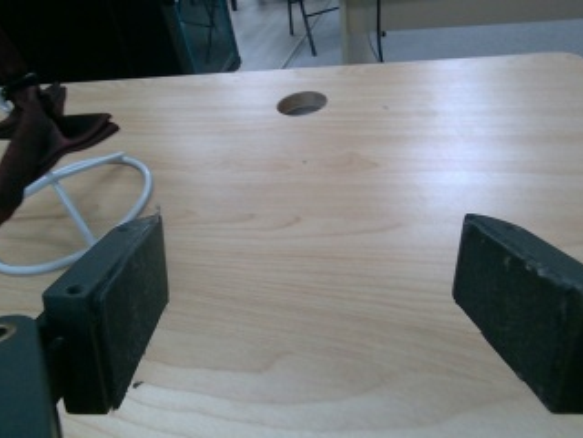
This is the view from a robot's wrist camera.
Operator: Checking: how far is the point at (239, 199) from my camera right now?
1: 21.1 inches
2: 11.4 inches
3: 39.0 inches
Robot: 2: 11.4 inches
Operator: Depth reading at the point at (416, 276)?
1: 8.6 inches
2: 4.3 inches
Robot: 1: 8.6 inches
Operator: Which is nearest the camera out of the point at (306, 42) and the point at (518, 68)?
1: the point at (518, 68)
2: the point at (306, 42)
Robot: 1: the point at (518, 68)
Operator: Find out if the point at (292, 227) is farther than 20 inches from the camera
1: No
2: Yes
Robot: 1: No
